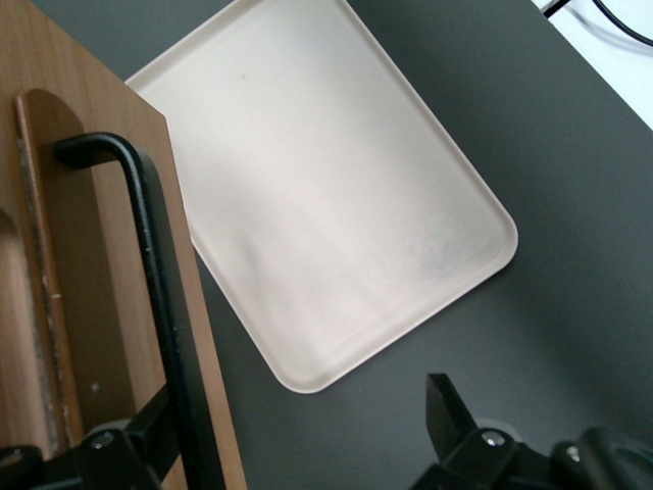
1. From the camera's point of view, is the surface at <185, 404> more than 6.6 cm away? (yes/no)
Yes
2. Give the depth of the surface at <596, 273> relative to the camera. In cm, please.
36 cm
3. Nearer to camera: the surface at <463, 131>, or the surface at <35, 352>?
The surface at <35, 352>
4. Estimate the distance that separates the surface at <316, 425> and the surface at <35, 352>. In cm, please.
30 cm
